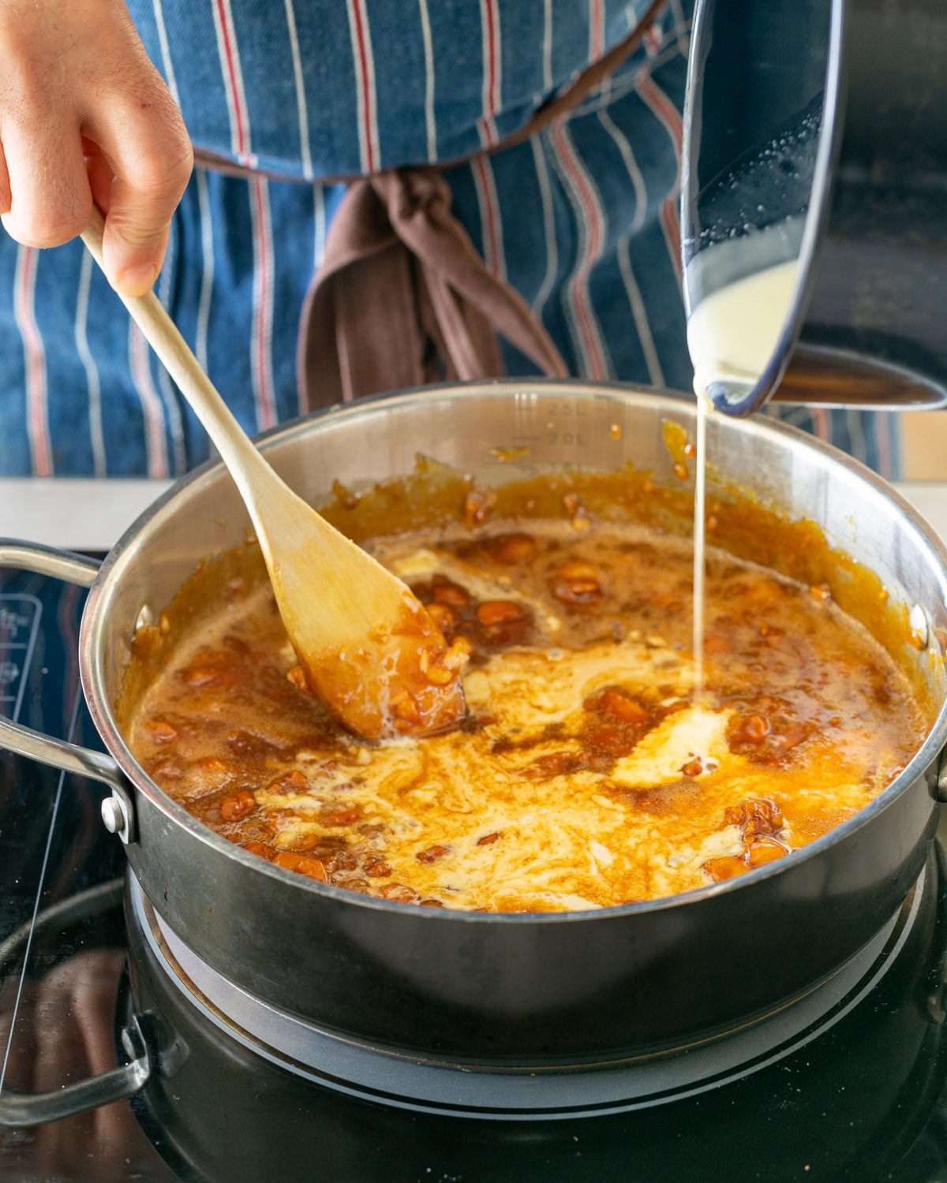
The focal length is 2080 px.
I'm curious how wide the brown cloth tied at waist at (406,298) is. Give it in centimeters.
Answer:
~9.4 centimeters
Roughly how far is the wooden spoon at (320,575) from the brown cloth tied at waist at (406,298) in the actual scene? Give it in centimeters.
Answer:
~15.3 centimeters
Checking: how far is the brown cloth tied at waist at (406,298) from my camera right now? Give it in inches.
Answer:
~30.5 inches
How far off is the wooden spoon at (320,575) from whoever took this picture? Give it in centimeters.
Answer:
~66.5 centimeters
